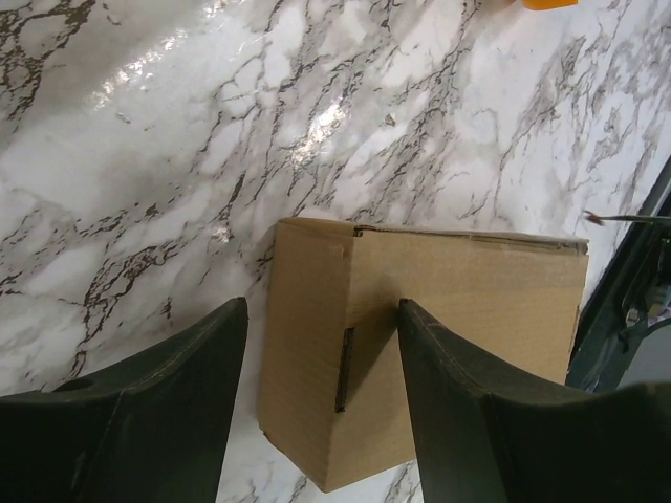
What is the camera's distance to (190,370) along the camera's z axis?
92mm

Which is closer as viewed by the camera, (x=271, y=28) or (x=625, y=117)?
(x=271, y=28)

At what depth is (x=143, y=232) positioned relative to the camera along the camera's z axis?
0.142 metres

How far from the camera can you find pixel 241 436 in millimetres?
179

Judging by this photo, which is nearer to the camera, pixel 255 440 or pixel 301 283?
pixel 301 283

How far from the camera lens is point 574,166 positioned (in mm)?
321

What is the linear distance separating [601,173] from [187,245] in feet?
1.165

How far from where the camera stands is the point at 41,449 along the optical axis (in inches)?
2.01

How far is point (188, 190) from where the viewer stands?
149 millimetres

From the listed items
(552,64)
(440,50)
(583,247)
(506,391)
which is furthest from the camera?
(552,64)

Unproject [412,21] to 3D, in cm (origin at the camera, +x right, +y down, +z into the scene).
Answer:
(3.6, -11.5, 19.9)

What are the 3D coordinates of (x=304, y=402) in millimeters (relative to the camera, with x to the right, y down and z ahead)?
(-12, 53, 149)

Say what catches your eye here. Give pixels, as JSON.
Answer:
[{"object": "box", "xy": [440, 315]}]

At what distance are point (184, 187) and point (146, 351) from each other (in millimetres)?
72

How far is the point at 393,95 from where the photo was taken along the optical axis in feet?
0.653

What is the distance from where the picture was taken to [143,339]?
0.148 metres

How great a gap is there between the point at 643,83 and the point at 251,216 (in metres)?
0.406

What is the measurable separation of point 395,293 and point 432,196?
0.100 meters
